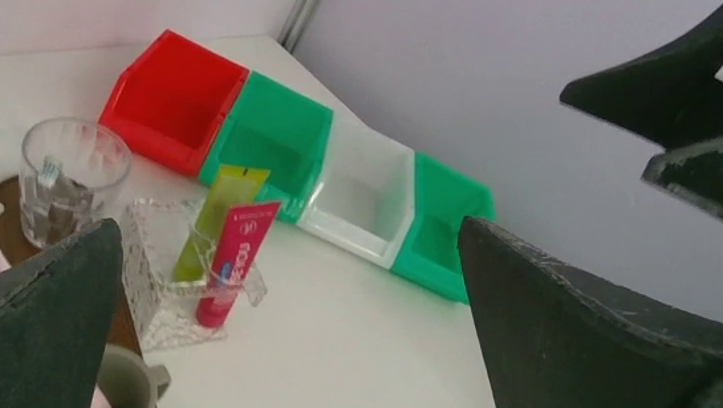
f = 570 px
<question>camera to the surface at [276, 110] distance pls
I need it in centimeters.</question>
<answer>74.3 cm</answer>
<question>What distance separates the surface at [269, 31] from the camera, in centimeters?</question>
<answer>98.5 cm</answer>
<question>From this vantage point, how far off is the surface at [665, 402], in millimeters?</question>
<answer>73 mm</answer>
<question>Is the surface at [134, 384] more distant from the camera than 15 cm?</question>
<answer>yes</answer>
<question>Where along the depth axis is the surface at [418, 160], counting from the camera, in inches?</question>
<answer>30.2 in</answer>
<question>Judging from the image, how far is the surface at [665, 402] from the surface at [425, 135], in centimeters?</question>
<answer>88.6 cm</answer>
